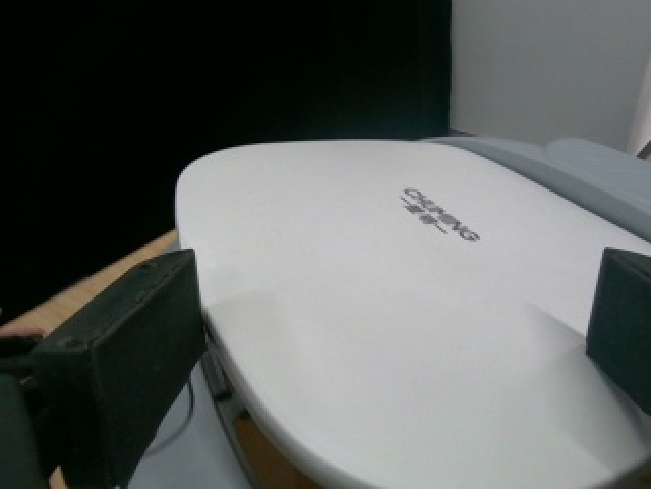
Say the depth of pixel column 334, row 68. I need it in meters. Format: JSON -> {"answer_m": 1.567}
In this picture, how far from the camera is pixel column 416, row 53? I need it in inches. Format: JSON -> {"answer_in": 54.2}
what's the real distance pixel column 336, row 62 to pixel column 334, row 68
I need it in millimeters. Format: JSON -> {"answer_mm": 24}
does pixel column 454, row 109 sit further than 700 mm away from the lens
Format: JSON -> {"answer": true}
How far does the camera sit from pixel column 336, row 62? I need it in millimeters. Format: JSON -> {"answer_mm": 1549}
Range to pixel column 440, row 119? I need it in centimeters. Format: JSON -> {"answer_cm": 177.2}
